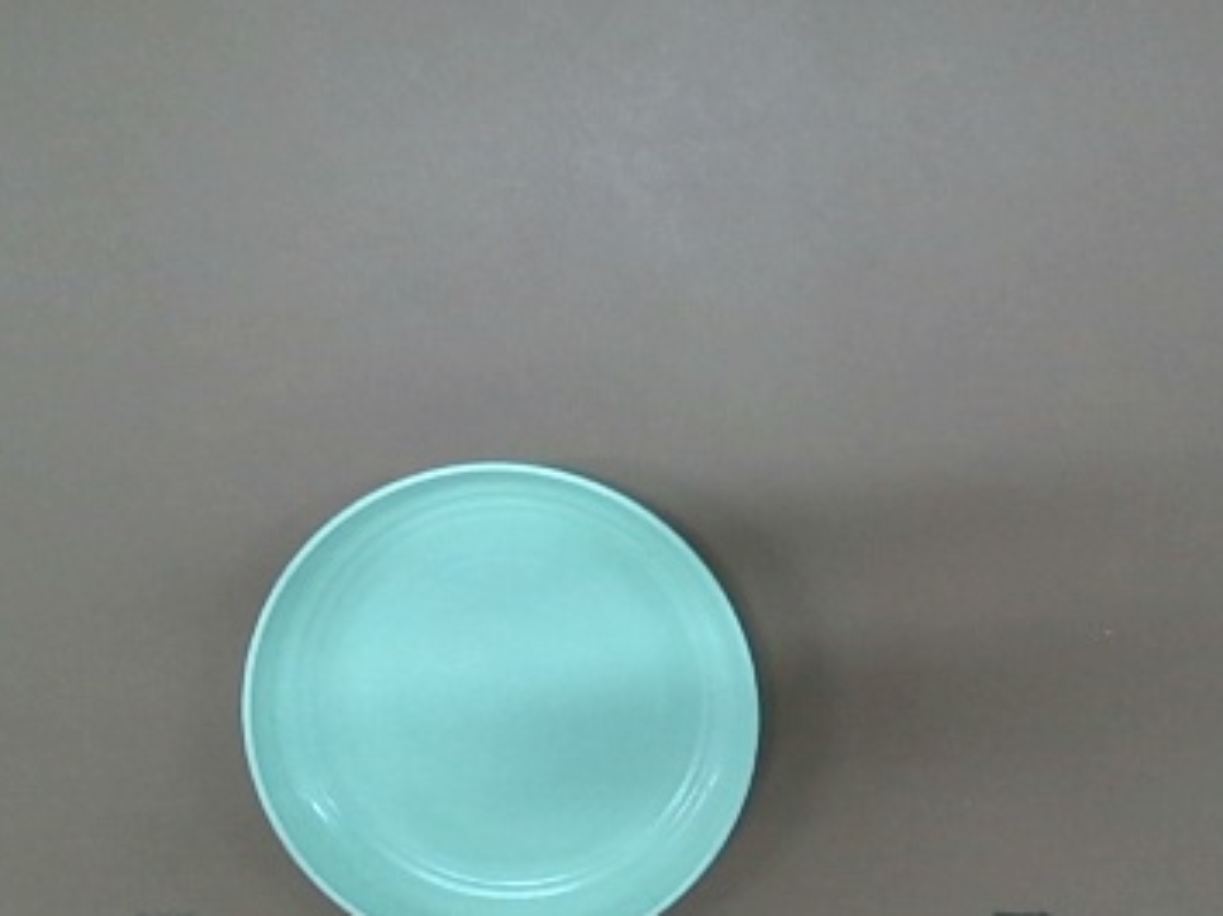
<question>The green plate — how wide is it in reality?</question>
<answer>Best guess: 196 mm.</answer>
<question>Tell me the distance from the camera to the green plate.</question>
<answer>I'd estimate 528 mm.</answer>
